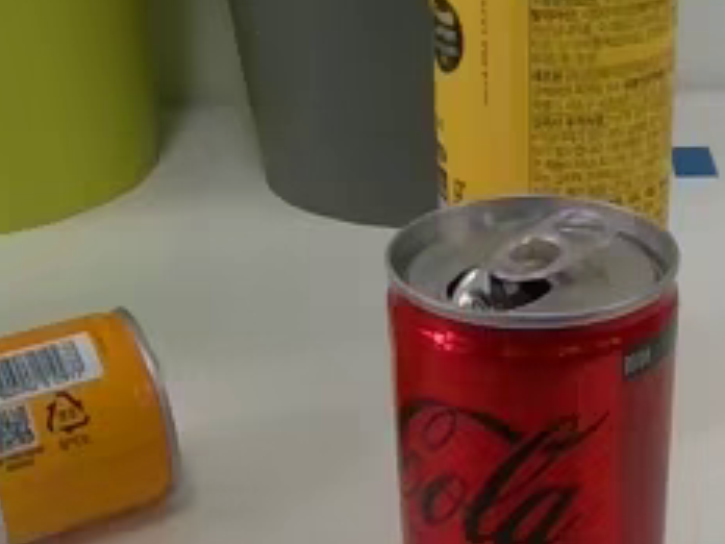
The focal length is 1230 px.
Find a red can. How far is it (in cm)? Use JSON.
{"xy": [535, 382], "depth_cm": 20.1}
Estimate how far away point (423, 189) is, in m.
0.483
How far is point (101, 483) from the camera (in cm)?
30.4
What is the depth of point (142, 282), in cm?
45.8
